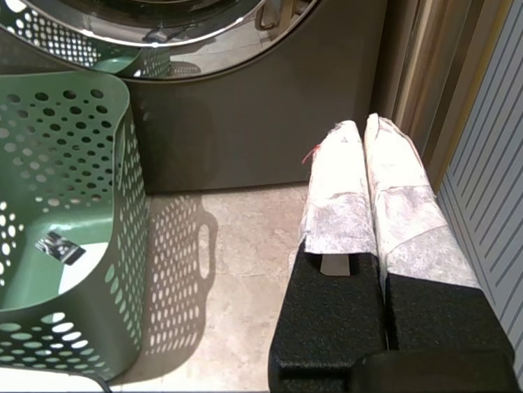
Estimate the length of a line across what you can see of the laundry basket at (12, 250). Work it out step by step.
Actual size: about 39.1 cm
Opposite edges: (12, 75), (12, 365)
Apparent size = 365 - 75 = 290 px
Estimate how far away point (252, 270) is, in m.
0.800
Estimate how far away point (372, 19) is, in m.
0.682
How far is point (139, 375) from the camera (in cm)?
65.8
